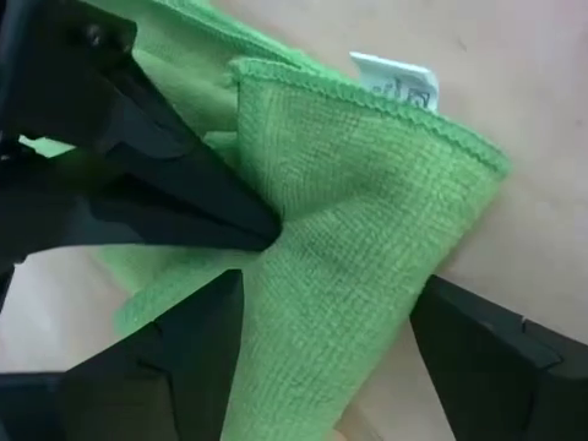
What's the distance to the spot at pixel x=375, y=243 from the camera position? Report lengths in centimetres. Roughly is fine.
around 10 cm
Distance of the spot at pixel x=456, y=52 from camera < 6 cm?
nope
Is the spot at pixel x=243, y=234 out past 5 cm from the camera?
yep
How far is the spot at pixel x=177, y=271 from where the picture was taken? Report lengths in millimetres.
around 139 mm
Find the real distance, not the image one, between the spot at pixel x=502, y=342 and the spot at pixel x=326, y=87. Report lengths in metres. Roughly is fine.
around 0.07 m
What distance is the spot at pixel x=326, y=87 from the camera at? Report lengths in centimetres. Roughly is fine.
around 10 cm
